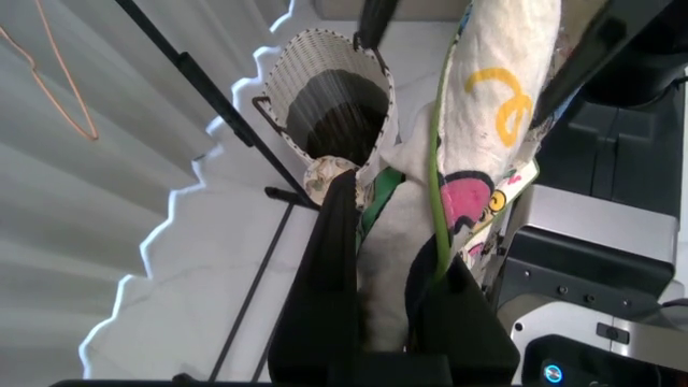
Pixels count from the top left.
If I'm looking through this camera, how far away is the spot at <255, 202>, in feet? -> 4.4 ft
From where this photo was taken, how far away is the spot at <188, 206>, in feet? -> 4.6 ft
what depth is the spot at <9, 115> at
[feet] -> 2.9 ft
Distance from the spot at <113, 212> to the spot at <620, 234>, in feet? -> 4.6 ft
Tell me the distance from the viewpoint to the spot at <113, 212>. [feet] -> 4.0 ft
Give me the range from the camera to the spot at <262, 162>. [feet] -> 4.7 ft
